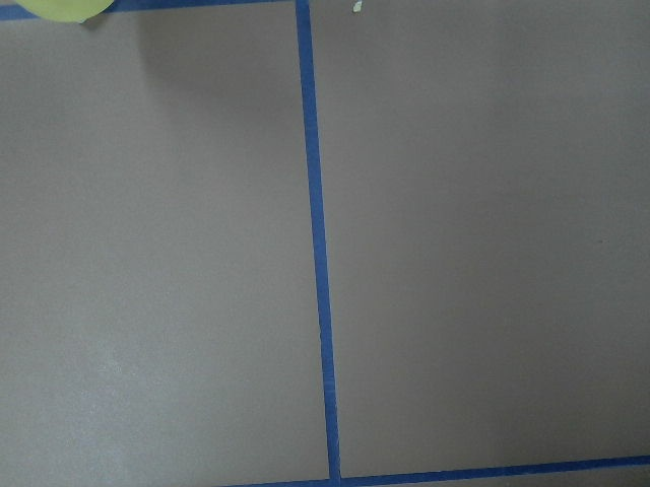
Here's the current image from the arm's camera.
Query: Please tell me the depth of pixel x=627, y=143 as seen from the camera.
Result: 359 mm
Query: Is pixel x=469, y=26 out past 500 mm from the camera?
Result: No
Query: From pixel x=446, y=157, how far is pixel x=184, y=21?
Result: 214 mm
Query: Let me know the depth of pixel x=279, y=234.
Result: 368 mm
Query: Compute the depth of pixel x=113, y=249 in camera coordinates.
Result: 368 mm
